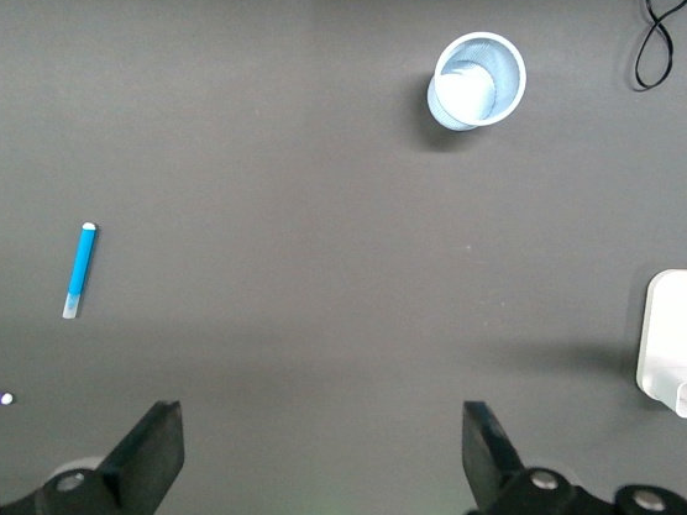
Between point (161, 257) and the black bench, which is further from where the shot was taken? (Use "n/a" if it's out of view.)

n/a

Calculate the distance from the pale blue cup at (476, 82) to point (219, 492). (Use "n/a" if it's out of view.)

about 640 mm

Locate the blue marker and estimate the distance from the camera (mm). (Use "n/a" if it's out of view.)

(79, 271), 622 mm

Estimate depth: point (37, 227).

about 624 mm

